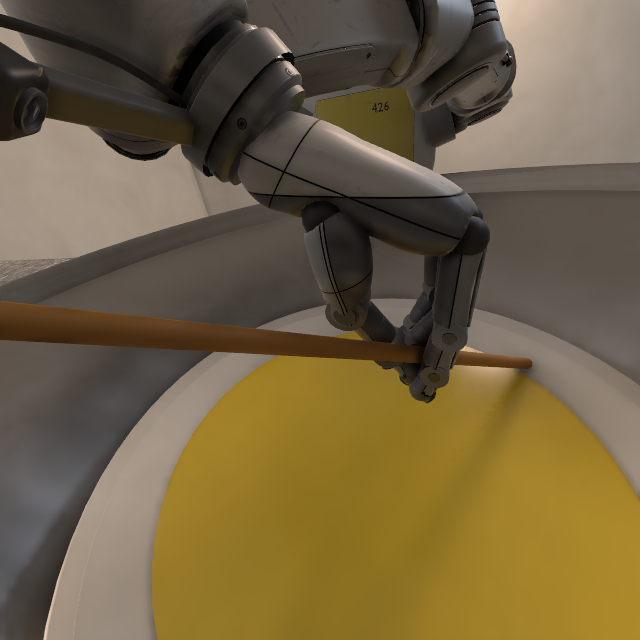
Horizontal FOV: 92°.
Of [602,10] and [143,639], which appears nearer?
[143,639]

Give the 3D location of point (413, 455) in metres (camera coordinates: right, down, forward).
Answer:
(0.067, 0.098, 0.221)

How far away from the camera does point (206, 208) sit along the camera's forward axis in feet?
10.757

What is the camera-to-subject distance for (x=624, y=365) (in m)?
0.278

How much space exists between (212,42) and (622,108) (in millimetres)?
3036

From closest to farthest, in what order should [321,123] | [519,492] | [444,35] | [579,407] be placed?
[321,123] < [519,492] < [579,407] < [444,35]

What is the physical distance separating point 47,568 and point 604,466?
37.1cm

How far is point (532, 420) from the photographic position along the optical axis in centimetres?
23.0

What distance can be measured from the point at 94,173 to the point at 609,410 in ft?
9.445

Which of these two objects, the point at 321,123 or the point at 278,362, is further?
the point at 278,362

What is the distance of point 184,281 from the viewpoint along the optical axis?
0.369m

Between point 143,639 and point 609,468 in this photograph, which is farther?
point 609,468

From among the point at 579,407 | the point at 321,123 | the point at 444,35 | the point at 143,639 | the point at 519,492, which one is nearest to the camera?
the point at 321,123

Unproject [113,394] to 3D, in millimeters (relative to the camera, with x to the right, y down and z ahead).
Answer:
(-193, 70, 286)

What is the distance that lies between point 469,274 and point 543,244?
281 mm

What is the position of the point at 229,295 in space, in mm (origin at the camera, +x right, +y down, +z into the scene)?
(-111, -30, 376)

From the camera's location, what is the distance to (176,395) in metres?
0.293

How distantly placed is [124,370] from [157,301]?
85 mm

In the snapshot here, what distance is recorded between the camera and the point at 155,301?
34.7 cm

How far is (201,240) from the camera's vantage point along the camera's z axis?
15.74 inches

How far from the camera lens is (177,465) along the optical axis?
0.796 feet

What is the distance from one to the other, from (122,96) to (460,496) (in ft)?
0.842

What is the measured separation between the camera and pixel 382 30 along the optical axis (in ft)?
0.758
